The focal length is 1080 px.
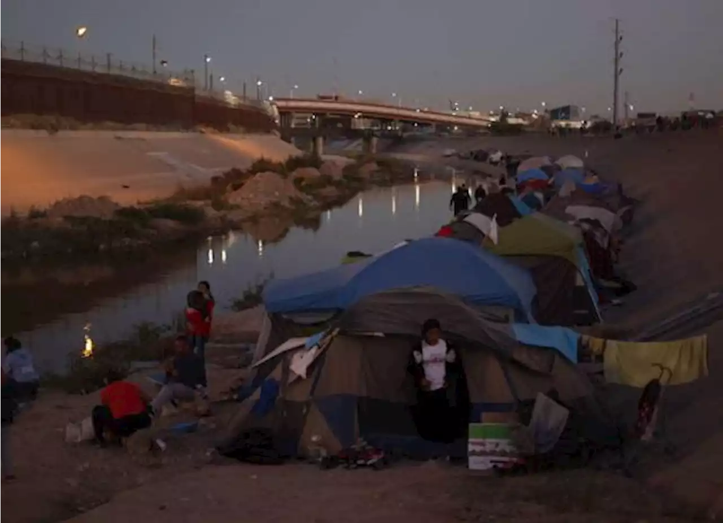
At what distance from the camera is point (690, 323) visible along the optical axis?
533 inches

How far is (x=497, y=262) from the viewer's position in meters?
12.7

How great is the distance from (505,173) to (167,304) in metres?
39.4

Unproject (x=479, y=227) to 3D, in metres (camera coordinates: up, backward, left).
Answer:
(0.52, -16.53, -1.81)

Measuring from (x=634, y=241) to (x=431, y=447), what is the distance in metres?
19.0

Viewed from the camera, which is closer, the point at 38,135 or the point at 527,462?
the point at 527,462

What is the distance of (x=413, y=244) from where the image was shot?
40.8 feet

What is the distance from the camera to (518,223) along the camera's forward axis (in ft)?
52.9

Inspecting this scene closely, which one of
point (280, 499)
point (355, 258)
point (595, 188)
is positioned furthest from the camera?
point (595, 188)

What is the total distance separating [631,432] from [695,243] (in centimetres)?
1567

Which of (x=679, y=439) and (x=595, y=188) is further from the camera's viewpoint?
(x=595, y=188)

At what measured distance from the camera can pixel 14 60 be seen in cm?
4619

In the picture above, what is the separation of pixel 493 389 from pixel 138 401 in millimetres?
3508

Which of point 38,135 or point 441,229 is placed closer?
point 441,229

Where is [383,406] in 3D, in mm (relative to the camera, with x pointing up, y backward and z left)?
(-1338, -9961, -206)

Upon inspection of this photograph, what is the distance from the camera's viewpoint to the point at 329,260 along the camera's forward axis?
30812 mm

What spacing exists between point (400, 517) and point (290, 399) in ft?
8.13

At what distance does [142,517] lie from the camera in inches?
322

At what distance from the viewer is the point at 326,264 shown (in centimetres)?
2977

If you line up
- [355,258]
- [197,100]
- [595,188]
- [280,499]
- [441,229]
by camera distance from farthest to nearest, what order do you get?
1. [197,100]
2. [595,188]
3. [441,229]
4. [355,258]
5. [280,499]

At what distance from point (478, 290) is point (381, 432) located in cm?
251

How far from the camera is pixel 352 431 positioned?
32.4 ft

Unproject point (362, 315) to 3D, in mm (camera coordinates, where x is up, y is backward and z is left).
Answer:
(-497, -9930, -13)
